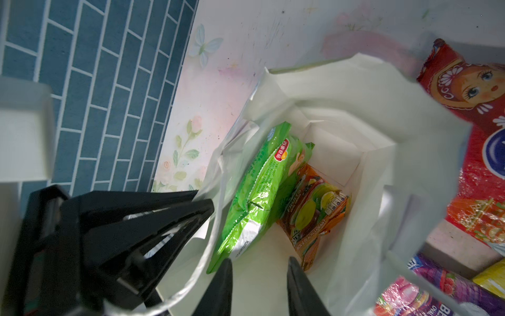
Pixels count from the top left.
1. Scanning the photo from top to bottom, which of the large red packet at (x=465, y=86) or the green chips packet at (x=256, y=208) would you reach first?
The large red packet.
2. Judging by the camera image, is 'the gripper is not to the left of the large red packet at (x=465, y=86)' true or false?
False.
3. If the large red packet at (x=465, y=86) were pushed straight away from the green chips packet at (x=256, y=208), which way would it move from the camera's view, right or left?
Right.
